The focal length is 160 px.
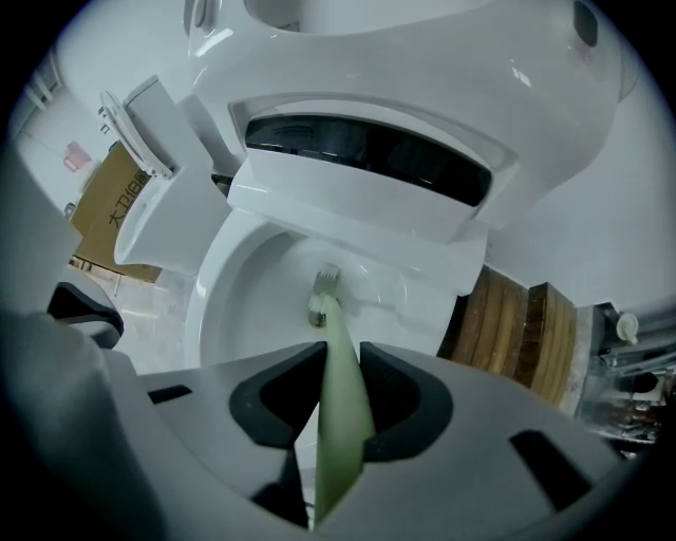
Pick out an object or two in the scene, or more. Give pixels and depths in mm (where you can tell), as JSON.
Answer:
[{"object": "white ceramic toilet bowl", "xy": [248, 286], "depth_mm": 311}, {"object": "pale green plastic toilet brush", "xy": [325, 308]}]

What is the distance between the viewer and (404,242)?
0.19m

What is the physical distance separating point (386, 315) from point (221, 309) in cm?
30.3

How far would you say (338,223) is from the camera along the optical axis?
0.660 feet

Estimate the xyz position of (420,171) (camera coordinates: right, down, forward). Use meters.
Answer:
(0.075, -0.090, 0.128)

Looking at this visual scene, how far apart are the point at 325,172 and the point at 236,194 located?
188 mm

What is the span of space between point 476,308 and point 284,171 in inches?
27.36

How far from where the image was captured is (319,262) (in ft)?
1.21

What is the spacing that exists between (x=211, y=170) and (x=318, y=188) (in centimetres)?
69.1

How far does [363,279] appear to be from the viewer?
34.1 centimetres

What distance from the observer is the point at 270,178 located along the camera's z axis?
19.8 cm

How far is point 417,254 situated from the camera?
186mm

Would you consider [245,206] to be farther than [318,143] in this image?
Yes

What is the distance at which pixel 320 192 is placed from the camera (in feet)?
0.60

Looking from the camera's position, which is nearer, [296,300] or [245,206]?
[245,206]

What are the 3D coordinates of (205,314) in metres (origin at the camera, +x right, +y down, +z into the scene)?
(-0.223, 0.079, 0.210)

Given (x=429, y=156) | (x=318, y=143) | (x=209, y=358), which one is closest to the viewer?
(x=429, y=156)

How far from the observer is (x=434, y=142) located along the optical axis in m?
0.11
